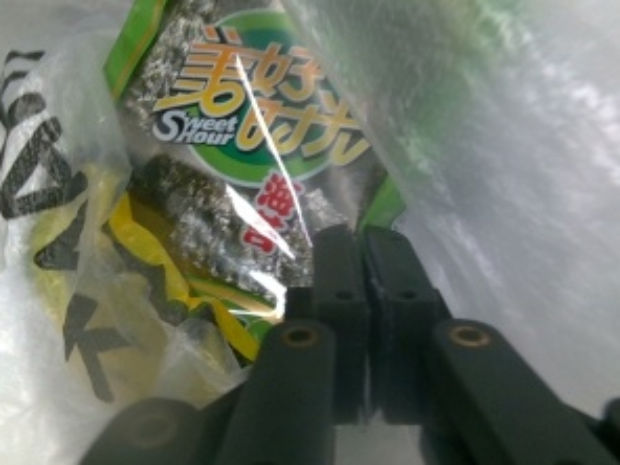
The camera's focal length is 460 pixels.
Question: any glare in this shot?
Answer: Yes, there are bright white reflections streaking across the shiny wrapper.

Question: Determine whether the point at <533, 212> or the point at <357, 248> is closer to the camera.
Answer: point at <357, 248>

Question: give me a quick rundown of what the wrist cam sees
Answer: A dark gripper with two jaws reaches in from the bottom of the frame toward a shiny snack pack with orange Chinese lettering. The pack is surrounded by translucent plastic bag material, with dark printed letters on the left side. Something yellow shows next to the pack and through the plastic.

Question: I'm wondering how far the point at <187, 185> is from the point at <352, 70>. Report lengths in cm. No need to be exact. Number only.
Answer: 6

Question: What distance separates the packet located at <239, 122> from the point at <566, 185>? Report lengths in cm. No need to be exact. Number only.
Answer: 9

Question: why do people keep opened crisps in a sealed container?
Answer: It keeps moisture out so they don't go soft and stale.

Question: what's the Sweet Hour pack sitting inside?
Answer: a translucent plastic bag

